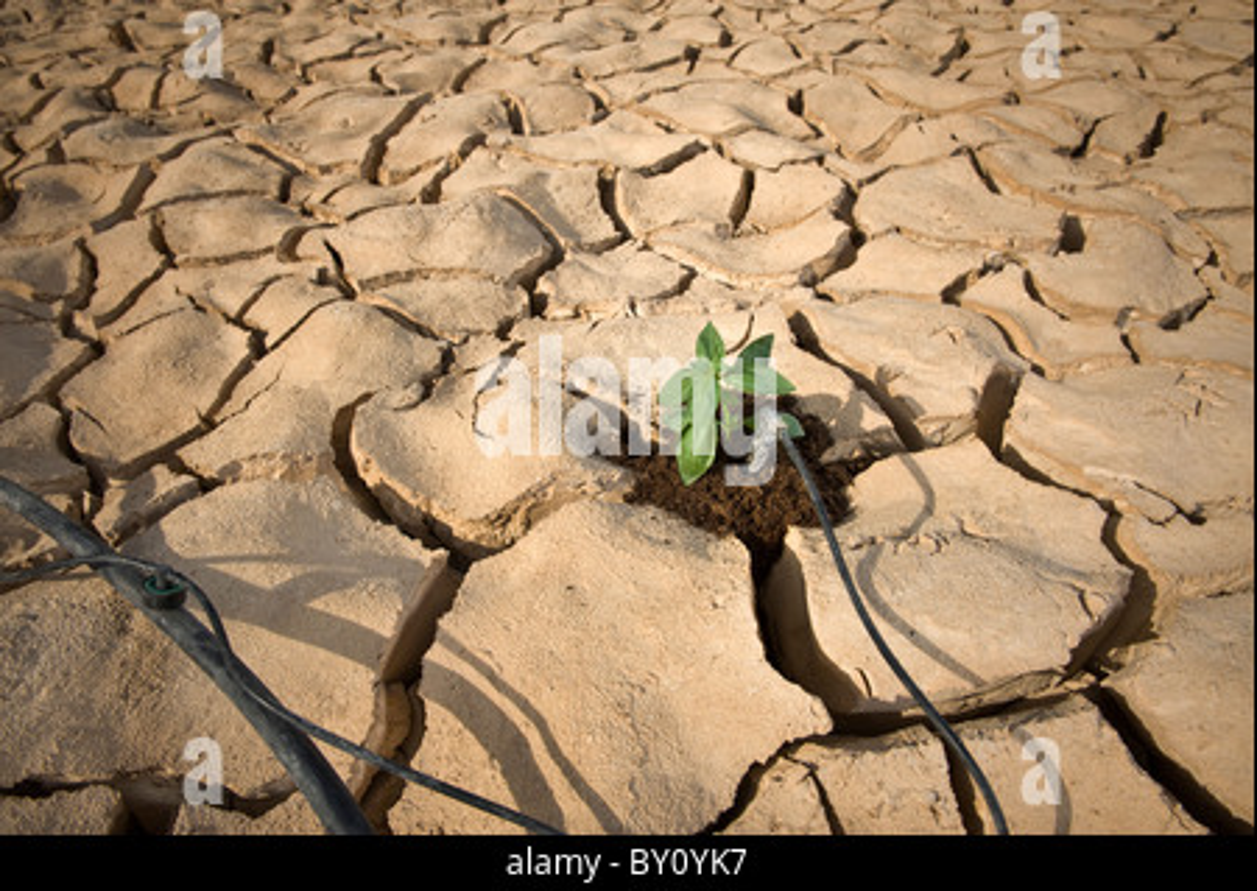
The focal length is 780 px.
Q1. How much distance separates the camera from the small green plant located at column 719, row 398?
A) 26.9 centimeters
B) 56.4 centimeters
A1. B

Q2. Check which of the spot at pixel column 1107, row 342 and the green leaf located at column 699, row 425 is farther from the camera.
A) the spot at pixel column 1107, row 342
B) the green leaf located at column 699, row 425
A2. A

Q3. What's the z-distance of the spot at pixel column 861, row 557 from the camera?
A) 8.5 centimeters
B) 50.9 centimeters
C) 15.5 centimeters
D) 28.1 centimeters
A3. B

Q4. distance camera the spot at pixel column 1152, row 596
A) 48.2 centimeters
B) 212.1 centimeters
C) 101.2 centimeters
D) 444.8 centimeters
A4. A

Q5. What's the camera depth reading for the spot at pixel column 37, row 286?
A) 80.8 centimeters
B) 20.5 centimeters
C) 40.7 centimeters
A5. A

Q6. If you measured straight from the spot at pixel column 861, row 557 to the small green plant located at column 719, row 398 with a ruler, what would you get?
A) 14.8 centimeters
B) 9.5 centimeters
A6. A

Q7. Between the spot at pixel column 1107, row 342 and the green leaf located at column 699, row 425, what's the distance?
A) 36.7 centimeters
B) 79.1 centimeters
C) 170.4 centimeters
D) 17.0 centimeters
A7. A

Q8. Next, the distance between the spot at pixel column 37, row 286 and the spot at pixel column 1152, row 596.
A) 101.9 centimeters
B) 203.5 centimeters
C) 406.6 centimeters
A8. A

